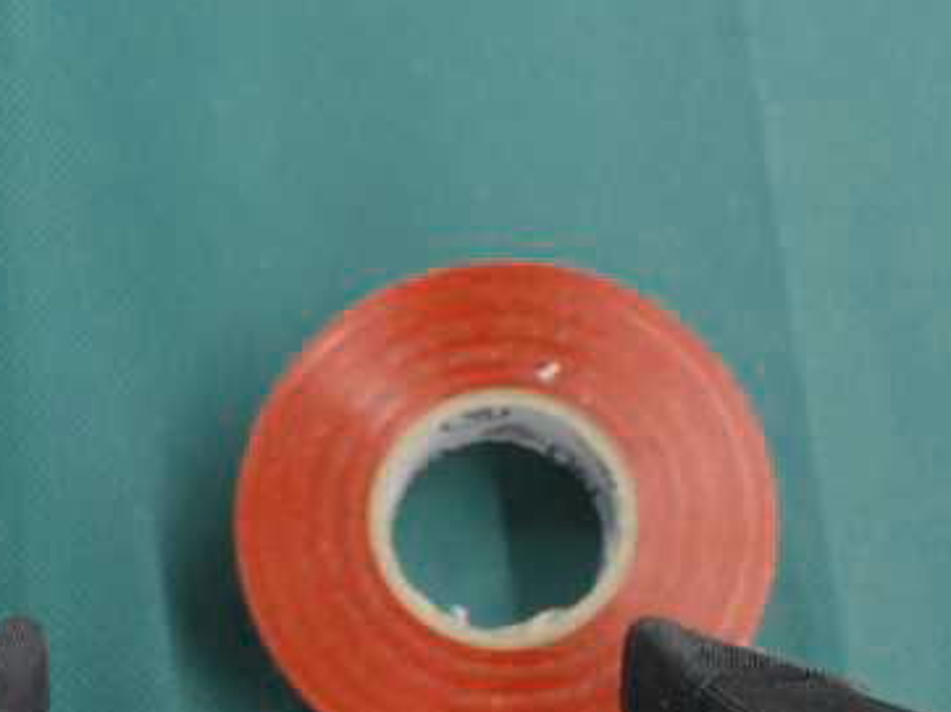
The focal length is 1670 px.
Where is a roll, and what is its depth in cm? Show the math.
Location: (539, 356)
Endpoints: (313, 707), (688, 332)
Span in the image = sqrt((688 - 313)^2 + (707 - 332)^2) = 530 px
Actual span ≈ 7.3 cm
Depth = focal length * actual span / span in the image = 1670 * 7.3 / 530 = 23.0 cm
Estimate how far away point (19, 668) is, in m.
0.16
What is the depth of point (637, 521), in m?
0.23
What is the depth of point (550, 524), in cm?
24.6
